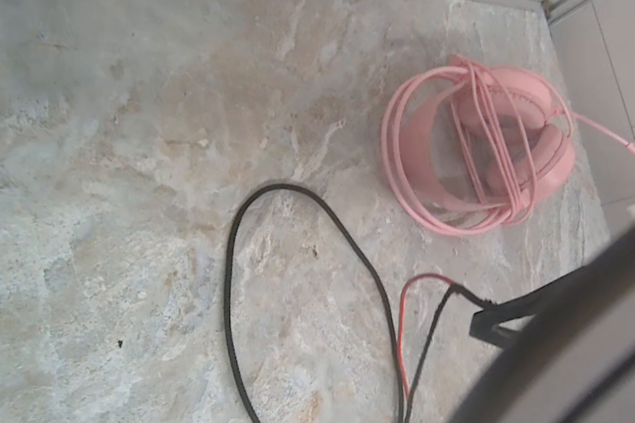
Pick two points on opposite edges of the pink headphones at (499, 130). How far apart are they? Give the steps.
Actual size ≈ 17.2 cm
Endpoints: (462, 56), (536, 204)
Size in the image = sqrt((536 - 462)^2 + (204 - 56)^2) = 165 px
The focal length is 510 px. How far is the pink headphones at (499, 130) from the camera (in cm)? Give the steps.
Distance from the camera = focal length * actual size / size in the image = 510 * 17.2 / 165 = 53.2 cm
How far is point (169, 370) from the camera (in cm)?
36.4
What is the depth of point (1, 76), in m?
0.347
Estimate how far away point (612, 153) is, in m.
0.832
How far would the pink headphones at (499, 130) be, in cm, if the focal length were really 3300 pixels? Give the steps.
Distance from the camera = focal length * actual size / size in the image = 3300 * 17.2 / 165 = 344.0 cm
